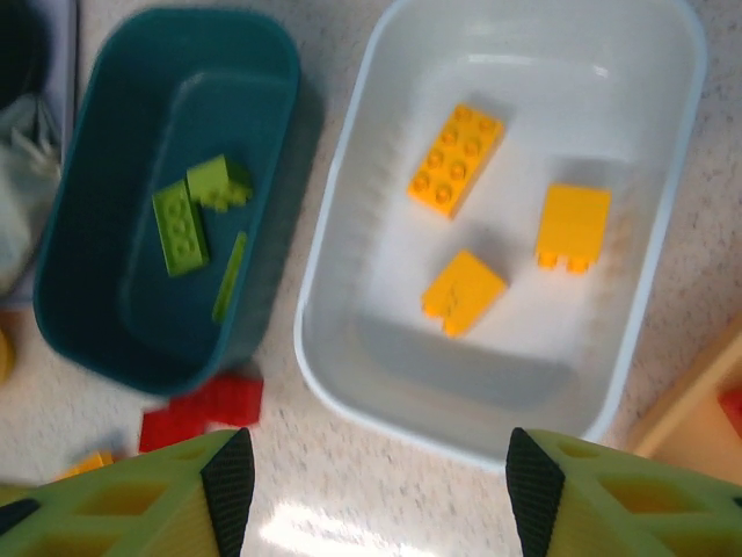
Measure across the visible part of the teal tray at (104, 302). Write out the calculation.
True span: about 16.4 cm
Edges: (67, 166), (294, 228)
Span in pixels = sqrt((294 - 67)^2 + (228 - 166)^2) = 235 px
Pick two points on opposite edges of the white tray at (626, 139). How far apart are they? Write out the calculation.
True span: about 16.4 cm
Edges: (331, 170), (659, 254)
Span in pixels = sqrt((659 - 331)^2 + (254 - 170)^2) = 339 px
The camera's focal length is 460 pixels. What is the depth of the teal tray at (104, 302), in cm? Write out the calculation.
Depth = focal length * true span / span in pixels = 460 * 16.4 / 235 = 32.1 cm
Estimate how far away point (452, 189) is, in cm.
27.2
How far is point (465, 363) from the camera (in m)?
0.279
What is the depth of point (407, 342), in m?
0.291
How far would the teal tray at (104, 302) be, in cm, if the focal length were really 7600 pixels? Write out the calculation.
Depth = focal length * true span / span in pixels = 7600 * 16.4 / 235 = 530.4 cm
